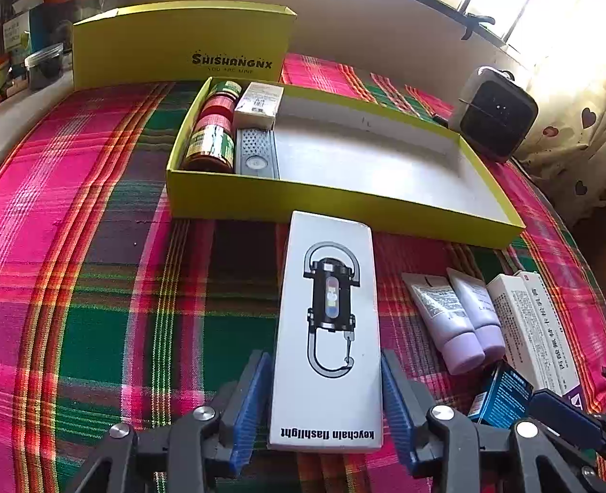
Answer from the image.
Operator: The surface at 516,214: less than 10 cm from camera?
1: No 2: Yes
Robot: 1
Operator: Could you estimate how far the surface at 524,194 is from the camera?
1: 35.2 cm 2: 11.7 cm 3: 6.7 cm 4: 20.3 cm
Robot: 1
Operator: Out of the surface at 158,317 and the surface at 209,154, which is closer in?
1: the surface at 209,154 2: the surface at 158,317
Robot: 2
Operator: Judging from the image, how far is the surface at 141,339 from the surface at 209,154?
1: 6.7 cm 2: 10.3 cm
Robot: 2
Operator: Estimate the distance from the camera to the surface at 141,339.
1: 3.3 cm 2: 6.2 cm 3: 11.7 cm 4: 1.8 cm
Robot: 3
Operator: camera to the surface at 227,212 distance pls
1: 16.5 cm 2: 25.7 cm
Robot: 1
